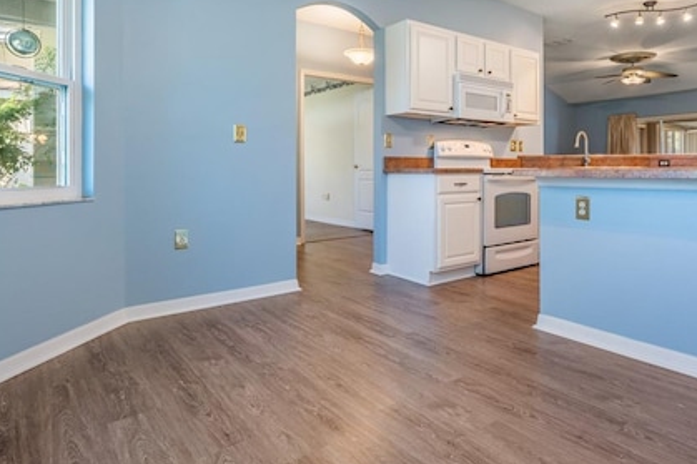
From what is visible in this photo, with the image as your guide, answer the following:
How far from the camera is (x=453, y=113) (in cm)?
406

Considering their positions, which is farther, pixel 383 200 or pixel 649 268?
pixel 383 200

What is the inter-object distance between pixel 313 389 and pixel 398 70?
2738 millimetres

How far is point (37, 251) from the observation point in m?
2.50

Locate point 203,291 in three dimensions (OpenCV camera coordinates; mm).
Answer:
(-918, 380, 3331)

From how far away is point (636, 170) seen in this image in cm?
203

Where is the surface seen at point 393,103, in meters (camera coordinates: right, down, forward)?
(0.39, -1.09, 3.94)

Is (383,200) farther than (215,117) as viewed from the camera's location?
Yes

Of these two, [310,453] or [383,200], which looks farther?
[383,200]

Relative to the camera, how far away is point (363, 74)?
19.1ft

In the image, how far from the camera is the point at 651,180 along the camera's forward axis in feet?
6.54

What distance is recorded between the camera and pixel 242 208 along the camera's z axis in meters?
3.43

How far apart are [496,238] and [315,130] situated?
201 inches

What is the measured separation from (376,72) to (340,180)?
3.68 metres

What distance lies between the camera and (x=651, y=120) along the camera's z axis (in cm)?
786

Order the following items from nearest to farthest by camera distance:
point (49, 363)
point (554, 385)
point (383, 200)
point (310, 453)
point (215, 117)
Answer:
point (310, 453), point (554, 385), point (49, 363), point (215, 117), point (383, 200)

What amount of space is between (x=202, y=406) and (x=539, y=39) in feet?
15.8

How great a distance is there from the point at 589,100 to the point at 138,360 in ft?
29.2

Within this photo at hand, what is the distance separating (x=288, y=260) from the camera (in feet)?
12.0

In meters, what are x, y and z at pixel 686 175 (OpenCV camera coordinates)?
(1.45, -0.24, 1.83)

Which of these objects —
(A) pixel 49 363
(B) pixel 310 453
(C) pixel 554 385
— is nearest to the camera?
(B) pixel 310 453

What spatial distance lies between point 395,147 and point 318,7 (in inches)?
68.9

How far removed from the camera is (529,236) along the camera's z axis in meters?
4.21
